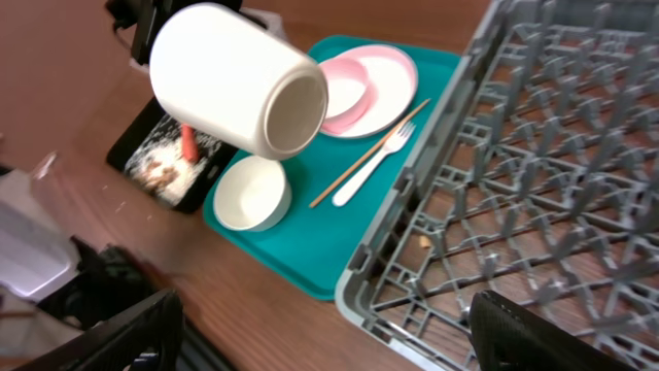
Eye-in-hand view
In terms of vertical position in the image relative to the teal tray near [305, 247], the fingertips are further down.
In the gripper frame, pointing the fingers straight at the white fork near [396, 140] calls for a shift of 10 cm to the right and 7 cm down.
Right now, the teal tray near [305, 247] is 38 cm from the gripper tips.
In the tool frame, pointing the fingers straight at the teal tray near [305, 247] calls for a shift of 3 cm to the left and 20 cm down.
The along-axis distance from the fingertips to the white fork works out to 40 cm.
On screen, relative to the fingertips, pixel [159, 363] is lower.
